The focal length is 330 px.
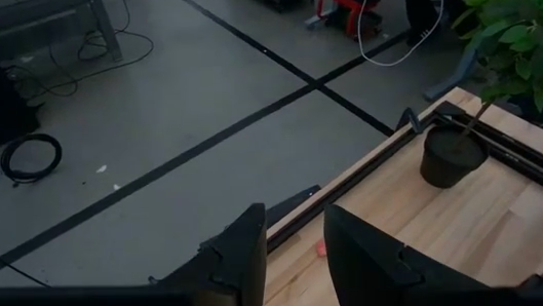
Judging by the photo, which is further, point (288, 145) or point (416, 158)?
point (288, 145)

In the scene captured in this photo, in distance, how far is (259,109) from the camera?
226.5 centimetres

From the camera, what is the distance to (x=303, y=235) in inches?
25.75

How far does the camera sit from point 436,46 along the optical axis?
2858 millimetres

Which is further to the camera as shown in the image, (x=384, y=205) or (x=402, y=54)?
(x=402, y=54)

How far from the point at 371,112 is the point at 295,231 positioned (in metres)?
1.789

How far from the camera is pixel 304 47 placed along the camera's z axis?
2833mm

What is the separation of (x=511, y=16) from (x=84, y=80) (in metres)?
2.645

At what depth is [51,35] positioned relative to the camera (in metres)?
2.301

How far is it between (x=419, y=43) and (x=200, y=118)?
1966 mm

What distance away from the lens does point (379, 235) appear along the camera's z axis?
8.1 centimetres

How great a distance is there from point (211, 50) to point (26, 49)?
1299 mm

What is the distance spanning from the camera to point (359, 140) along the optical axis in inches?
81.57

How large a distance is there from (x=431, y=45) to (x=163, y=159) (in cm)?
240.0

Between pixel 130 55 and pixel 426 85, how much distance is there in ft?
7.571

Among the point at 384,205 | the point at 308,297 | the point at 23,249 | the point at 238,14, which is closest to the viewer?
the point at 308,297

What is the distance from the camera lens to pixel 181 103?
90.15 inches

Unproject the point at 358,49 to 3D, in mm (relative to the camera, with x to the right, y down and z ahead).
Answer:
(727, -860, 2816)

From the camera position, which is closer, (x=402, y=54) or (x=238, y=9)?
(x=402, y=54)

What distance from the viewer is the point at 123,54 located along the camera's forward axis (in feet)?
8.802

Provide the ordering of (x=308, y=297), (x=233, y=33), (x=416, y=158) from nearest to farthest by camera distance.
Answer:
(x=308, y=297)
(x=416, y=158)
(x=233, y=33)

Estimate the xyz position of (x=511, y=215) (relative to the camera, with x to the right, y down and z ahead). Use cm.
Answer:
(50.3, 13.0, 69.4)

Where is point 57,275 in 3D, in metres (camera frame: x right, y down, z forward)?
(-0.961, 0.552, 1.444)
